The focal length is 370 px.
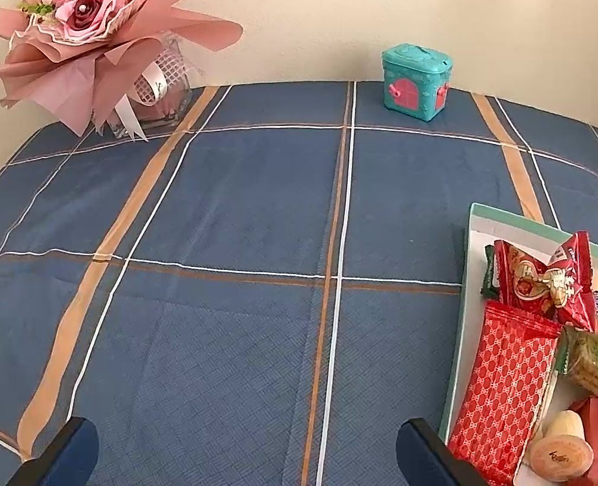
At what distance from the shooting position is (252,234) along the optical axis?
335 mm

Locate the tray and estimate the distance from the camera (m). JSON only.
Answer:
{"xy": [474, 218], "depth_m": 0.312}

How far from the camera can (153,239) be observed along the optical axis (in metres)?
0.344

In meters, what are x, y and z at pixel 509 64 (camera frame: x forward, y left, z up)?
(0.474, -0.345, 0.304)

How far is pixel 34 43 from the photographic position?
0.286 m

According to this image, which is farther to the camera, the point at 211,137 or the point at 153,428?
the point at 211,137

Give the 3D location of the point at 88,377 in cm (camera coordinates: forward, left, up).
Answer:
(24.6, 16.9, -10.4)

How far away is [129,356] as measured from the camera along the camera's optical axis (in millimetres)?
258

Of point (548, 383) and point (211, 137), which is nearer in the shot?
point (548, 383)

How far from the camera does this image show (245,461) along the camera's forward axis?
20.2 centimetres

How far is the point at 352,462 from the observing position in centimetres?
19.9

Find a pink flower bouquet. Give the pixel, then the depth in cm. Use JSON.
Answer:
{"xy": [104, 39], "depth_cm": 32.7}

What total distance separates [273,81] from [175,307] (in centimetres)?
43.6

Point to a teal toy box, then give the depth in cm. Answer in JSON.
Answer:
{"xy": [417, 81], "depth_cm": 42.1}

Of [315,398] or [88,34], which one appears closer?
[315,398]

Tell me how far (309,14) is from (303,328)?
47.1 centimetres

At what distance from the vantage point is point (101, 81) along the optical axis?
0.375m

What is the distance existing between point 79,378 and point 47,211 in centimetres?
27.5

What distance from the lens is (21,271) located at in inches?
13.24

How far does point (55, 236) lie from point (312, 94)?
0.402 metres
